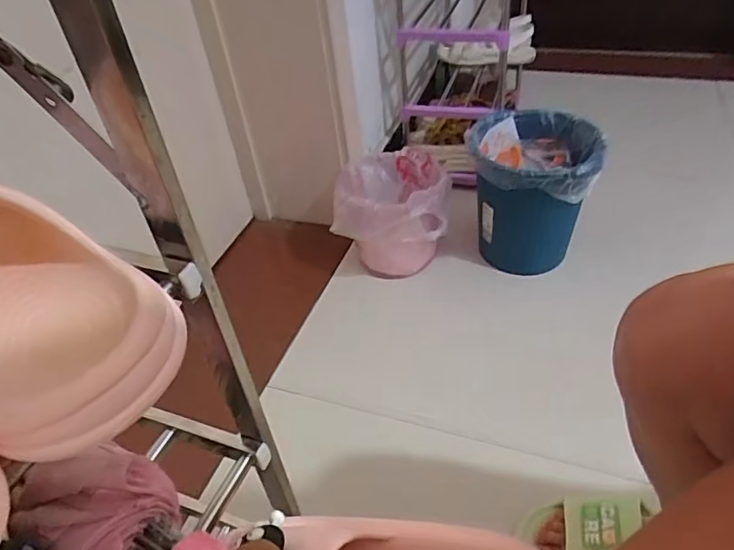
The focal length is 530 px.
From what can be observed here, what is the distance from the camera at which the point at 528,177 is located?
891 mm

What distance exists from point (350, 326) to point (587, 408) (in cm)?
44.9

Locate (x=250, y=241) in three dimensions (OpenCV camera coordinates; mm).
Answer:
(-262, -75, 1214)

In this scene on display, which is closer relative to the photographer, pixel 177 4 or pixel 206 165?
pixel 177 4

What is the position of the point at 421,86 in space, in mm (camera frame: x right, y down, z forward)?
(146, -505, 1428)

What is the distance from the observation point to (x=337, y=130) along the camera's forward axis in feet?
3.962

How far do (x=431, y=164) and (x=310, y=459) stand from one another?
0.626 metres

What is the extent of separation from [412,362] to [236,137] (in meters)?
0.687

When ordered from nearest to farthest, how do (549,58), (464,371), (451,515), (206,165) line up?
1. (451,515)
2. (464,371)
3. (206,165)
4. (549,58)

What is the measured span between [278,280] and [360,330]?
0.281 metres

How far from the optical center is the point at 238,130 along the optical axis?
1.258 metres

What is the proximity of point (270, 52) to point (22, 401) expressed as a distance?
1.056 m

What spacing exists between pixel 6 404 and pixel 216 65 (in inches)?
44.47

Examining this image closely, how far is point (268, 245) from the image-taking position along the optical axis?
121.9 cm

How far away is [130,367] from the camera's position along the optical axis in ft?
0.607

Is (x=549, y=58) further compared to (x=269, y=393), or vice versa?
(x=549, y=58)

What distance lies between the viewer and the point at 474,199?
4.331 ft

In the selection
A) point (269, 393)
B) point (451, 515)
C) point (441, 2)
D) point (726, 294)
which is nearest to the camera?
point (726, 294)

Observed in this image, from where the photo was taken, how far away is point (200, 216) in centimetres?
166.2

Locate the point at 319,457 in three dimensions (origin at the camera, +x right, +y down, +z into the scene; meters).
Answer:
(-0.069, 0.270, 0.794)

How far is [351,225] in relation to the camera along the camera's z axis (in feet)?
3.316

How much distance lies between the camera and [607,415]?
83.1cm

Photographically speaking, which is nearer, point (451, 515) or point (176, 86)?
point (451, 515)
